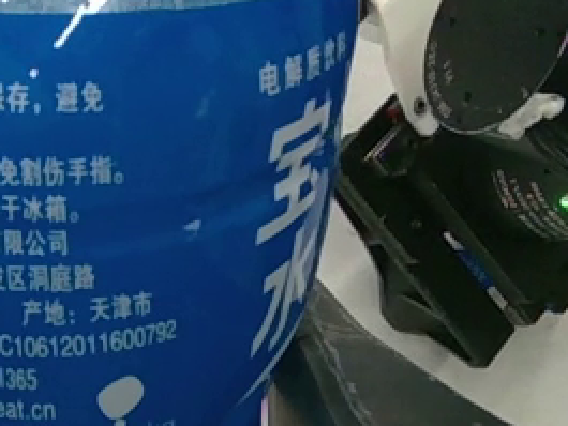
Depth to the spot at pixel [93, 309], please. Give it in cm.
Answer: Approximately 8.0 cm
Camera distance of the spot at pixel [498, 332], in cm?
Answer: Approximately 36.3 cm
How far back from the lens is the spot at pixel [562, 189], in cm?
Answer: Approximately 30.0 cm
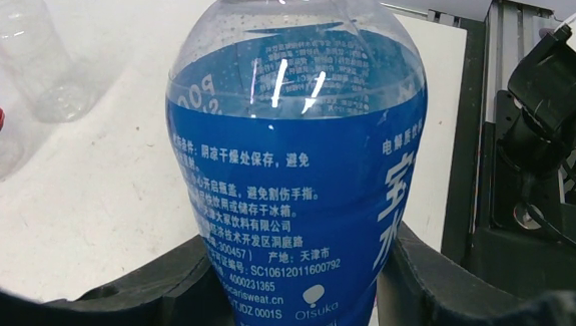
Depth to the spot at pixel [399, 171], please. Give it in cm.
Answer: Approximately 8.2 cm
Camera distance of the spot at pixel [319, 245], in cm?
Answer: Approximately 8.2 cm
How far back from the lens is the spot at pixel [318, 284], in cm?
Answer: Approximately 8.7 cm
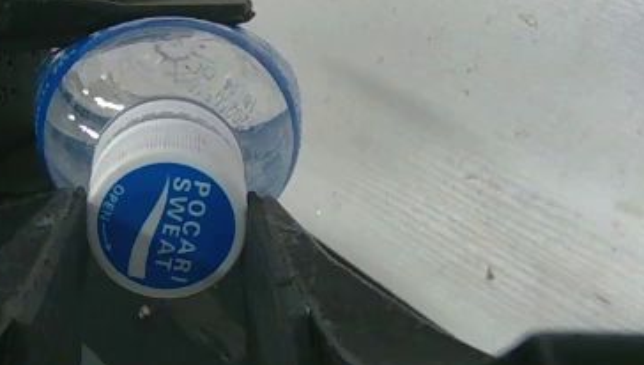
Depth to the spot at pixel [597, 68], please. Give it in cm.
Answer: Approximately 37.4 cm
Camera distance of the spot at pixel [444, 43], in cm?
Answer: Approximately 40.9 cm
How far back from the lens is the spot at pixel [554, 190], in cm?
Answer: Approximately 38.7 cm
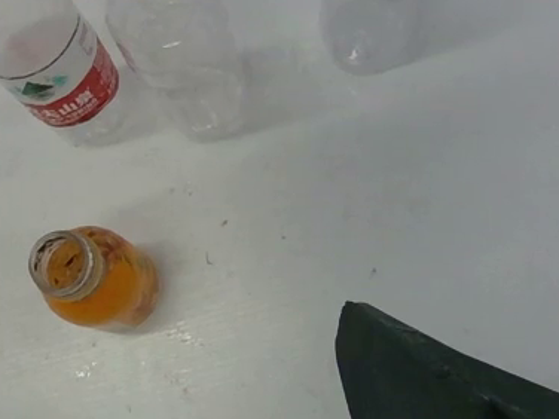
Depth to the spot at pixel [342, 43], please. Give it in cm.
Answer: Approximately 46.0 cm
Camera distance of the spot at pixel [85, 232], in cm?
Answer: Approximately 37.8 cm
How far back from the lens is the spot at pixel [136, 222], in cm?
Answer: Approximately 46.7 cm
